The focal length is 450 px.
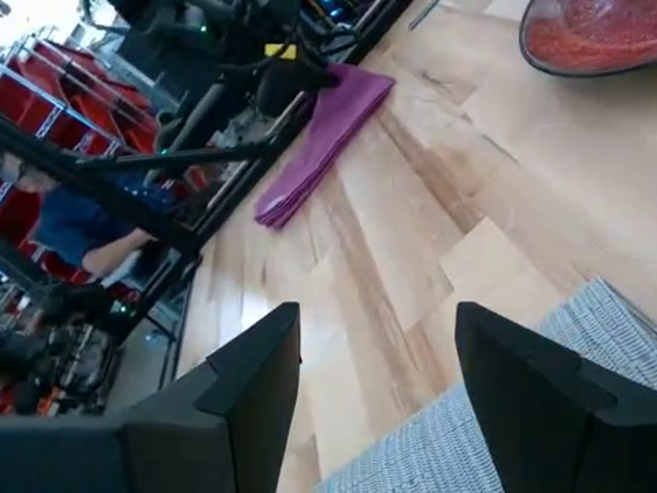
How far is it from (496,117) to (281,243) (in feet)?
0.934

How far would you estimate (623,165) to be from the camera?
228mm

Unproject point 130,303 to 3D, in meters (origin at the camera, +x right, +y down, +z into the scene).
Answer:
(-0.381, 0.110, 0.865)

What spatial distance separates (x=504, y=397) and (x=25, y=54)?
10.676 ft

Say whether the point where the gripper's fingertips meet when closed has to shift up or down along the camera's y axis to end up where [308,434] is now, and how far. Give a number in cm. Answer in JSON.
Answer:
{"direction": "down", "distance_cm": 10.8}

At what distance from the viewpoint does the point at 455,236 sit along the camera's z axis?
0.299 m

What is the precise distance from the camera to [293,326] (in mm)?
92

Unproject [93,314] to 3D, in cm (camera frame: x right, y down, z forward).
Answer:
(-43.5, 12.6, 83.2)

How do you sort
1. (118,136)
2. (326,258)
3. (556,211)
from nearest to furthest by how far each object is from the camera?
1. (556,211)
2. (326,258)
3. (118,136)

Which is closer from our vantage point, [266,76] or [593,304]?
[593,304]

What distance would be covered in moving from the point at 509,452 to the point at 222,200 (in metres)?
0.741

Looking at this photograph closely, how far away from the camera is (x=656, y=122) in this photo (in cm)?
22.6

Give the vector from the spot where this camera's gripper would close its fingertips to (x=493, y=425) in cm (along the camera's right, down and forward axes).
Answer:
(1.9, 1.6, -2.4)

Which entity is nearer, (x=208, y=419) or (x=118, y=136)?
(x=208, y=419)

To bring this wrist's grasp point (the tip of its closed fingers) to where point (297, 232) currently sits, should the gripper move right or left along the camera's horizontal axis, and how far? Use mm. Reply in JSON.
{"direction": "left", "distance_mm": 48}

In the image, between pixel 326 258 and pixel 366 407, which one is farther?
pixel 326 258

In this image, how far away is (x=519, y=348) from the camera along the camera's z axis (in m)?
0.077

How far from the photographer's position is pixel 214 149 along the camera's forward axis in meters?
0.747

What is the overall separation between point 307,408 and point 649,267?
8.92 inches

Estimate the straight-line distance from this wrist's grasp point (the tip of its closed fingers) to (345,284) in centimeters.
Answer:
26.3

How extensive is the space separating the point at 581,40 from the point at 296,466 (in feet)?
1.092

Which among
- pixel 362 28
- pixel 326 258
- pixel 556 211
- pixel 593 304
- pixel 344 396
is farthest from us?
pixel 362 28

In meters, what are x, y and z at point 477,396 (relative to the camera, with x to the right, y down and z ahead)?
(0.031, 0.032, 0.092)

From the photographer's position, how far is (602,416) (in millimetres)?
56

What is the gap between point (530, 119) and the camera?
0.304m

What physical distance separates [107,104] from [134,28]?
274.8 centimetres

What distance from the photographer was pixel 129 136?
273.0cm
